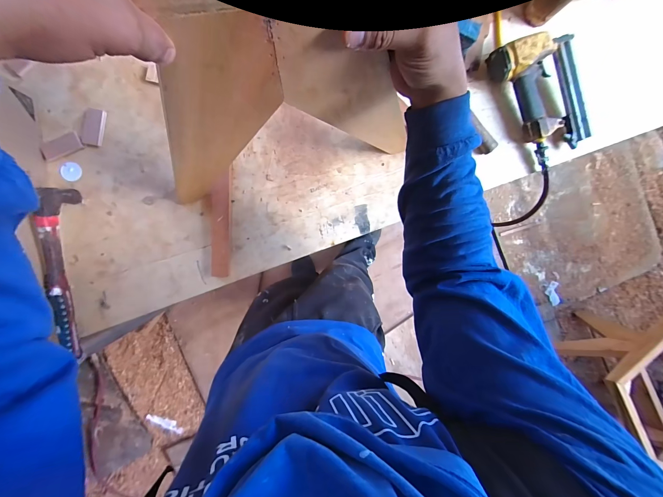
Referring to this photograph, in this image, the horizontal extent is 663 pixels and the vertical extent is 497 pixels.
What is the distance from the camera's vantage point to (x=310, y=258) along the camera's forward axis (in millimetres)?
1355

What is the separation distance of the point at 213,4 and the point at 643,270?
2155 mm

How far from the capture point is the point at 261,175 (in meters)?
0.557

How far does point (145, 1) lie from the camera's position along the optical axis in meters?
0.160

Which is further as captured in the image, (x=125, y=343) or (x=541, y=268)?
(x=541, y=268)

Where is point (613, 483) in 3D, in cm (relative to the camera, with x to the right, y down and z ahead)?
(16.9, 14.1, 16.8)

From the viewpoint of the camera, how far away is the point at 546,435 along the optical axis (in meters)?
0.196

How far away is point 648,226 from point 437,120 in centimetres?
187.8

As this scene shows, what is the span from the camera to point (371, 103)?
339 millimetres

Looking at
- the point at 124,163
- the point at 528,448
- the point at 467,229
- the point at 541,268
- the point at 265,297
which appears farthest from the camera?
the point at 541,268

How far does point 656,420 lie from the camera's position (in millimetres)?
1275

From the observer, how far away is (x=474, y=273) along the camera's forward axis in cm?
33.0

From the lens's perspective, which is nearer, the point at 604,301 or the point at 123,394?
the point at 123,394

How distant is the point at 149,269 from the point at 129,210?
120mm

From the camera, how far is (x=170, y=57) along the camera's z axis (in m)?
0.193

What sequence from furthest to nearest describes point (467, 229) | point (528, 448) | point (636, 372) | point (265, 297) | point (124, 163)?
point (636, 372) > point (265, 297) > point (124, 163) > point (467, 229) > point (528, 448)

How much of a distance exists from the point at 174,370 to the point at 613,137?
175.4 centimetres

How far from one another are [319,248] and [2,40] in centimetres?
48.2

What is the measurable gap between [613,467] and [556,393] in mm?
51

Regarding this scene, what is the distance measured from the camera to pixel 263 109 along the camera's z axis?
29.3cm

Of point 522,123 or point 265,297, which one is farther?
point 265,297

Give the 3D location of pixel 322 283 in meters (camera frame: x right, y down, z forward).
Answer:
(-0.028, 0.101, 0.812)

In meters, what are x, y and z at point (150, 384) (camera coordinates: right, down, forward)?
(-0.872, 0.657, 1.347)
